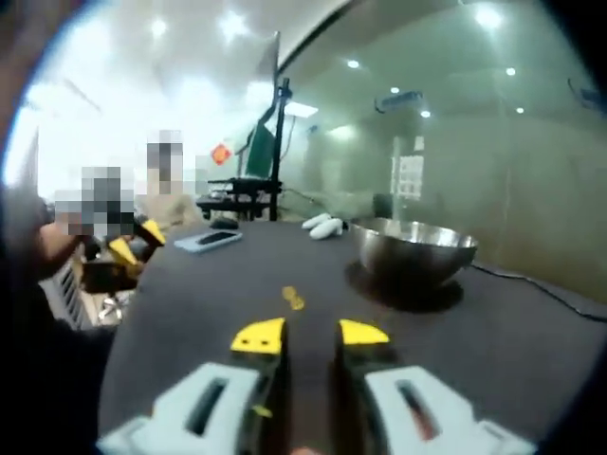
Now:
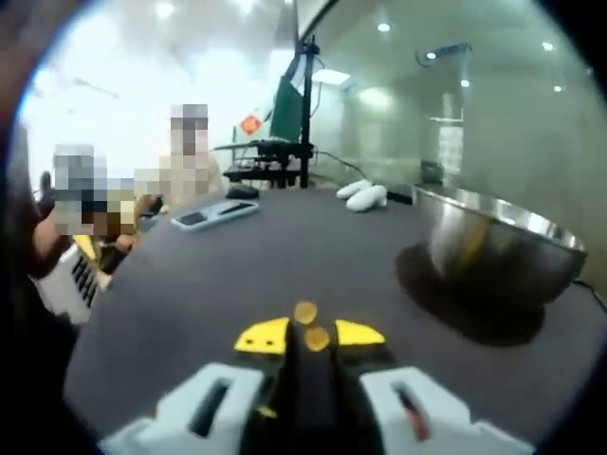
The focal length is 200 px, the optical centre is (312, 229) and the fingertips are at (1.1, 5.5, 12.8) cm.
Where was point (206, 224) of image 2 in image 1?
[202, 248]
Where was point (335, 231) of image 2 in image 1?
[302, 254]
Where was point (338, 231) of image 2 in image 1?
[304, 254]
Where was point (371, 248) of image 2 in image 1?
[328, 264]
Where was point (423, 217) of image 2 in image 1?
[356, 239]
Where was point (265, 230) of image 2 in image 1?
[248, 255]
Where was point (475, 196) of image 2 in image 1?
[397, 223]
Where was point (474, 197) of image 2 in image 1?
[396, 224]
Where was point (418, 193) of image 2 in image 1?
[351, 227]
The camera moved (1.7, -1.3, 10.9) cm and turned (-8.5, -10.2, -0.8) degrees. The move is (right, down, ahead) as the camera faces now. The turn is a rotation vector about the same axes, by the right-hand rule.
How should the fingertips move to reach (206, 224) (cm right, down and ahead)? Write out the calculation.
Match in image 1: (202, 248)
Lens distortion: too large to triangulate
Estimated depth: about 28.4 cm
Right of the camera: about -16.7 cm
Down from the camera: about -0.9 cm
Offset = (right, down, depth) - fingertips = (-16.7, -0.9, 28.4) - (1.1, 5.5, 12.8) = (-17.8, -6.4, 15.6) cm
Is that point where the fingertips would close? no
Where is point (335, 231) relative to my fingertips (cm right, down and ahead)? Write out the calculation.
Match in image 1: (302, 254)
Lens distortion: small
Without the rotation = (302, 254) rotated by (8.5, 10.2, 0.8) degrees = (338, 224)
Disparity in y = 224 - 231 = -7 px, too small to triangulate
Estimated depth: about 29.7 cm
Right of the camera = (x - centre x) * depth / focal length = (335 - 312) * 29.7 / 200 = 3.4 cm
Down from the camera = (y - centre y) * depth / focal length = (231 - 229) * 29.7 / 200 = 0.3 cm
Offset = (right, down, depth) - fingertips = (3.4, 0.3, 29.7) - (1.1, 5.5, 12.8) = (2.3, -5.2, 16.9) cm
Is that point where the fingertips would close? no
